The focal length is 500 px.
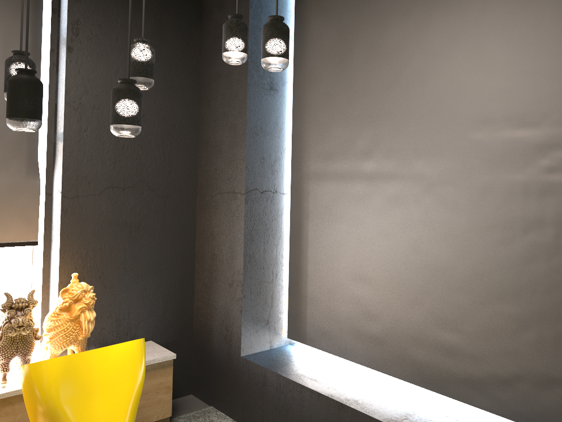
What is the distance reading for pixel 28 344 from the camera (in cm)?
311

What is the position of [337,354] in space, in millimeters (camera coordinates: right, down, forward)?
(405, 1015, 3652)

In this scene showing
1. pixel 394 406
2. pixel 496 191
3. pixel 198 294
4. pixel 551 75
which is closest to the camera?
pixel 551 75

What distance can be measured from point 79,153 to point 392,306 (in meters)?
2.43

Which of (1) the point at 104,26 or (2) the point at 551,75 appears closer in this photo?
(2) the point at 551,75

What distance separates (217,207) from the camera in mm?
4033

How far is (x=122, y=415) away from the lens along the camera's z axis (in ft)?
9.00

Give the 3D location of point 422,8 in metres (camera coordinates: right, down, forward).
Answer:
(0.88, -1.26, 3.05)

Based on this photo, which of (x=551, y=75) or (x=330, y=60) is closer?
(x=551, y=75)

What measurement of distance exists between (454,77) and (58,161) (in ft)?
9.06

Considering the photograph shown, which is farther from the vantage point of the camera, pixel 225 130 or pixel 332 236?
pixel 225 130

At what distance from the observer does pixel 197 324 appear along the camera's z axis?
4275 mm

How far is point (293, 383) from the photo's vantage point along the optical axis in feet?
11.1

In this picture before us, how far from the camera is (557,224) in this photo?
8.22ft

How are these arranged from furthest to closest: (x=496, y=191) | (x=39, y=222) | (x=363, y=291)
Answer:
(x=39, y=222)
(x=363, y=291)
(x=496, y=191)

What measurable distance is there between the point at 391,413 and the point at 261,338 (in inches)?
50.5

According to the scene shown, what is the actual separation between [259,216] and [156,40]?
1.65 metres

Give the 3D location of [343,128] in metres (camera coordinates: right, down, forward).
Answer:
(0.45, -0.59, 3.56)

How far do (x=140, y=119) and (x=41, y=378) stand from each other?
1.42m

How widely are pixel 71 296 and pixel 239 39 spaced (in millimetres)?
1933

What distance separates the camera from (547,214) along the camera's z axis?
254 cm

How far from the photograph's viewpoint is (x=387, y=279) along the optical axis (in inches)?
130

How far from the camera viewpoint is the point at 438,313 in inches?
119
